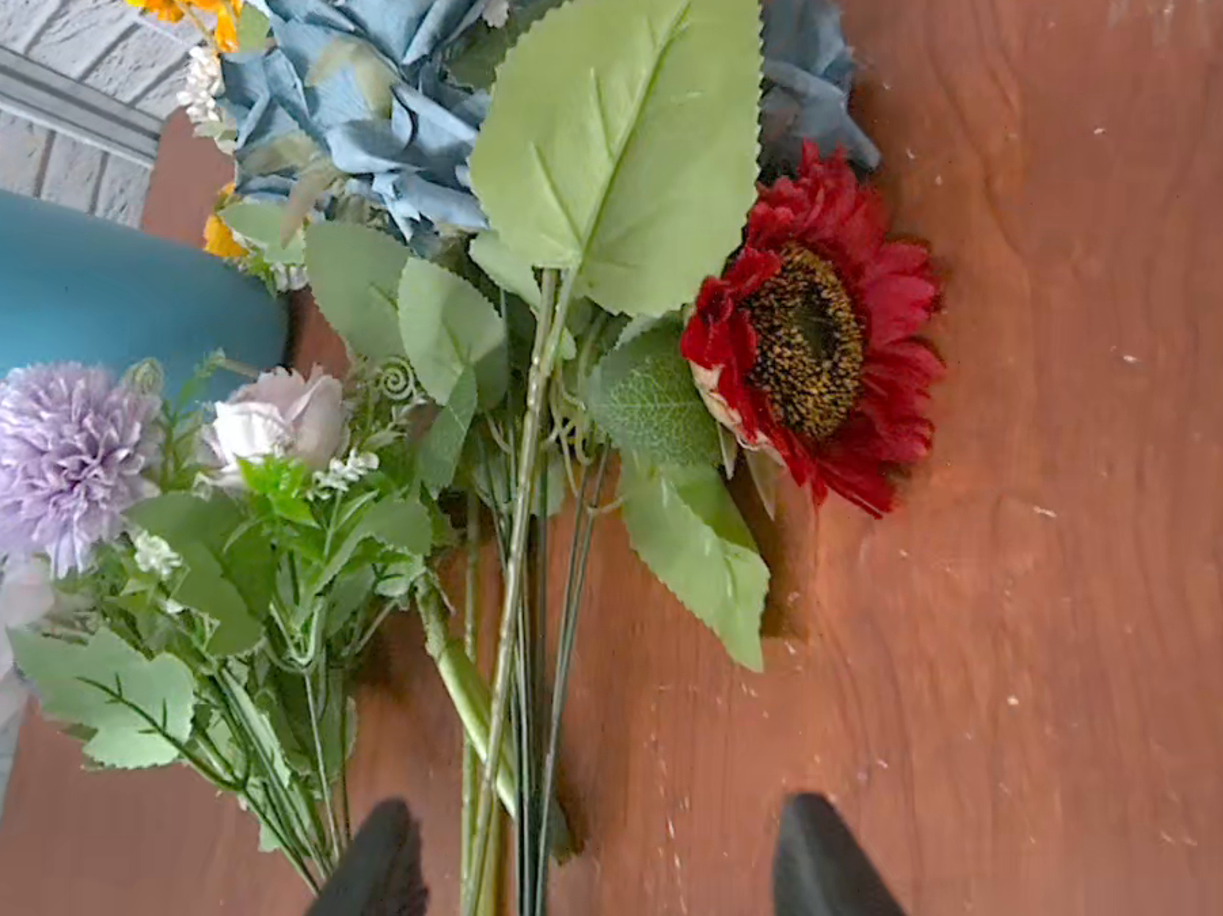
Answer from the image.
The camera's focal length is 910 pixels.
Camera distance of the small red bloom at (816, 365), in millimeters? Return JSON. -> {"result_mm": 240}
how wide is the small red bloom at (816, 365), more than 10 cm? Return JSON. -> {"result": false}
